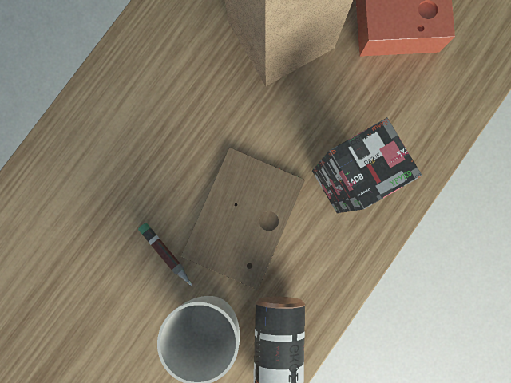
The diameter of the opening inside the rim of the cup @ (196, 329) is 3.3 in.
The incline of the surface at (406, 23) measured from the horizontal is 0°.
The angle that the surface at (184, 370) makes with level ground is 88°.
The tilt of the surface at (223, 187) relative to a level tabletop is 0°.
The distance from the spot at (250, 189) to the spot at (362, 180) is 8.3 in.
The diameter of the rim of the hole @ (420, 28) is 0.4 in.
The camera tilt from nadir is 4°.
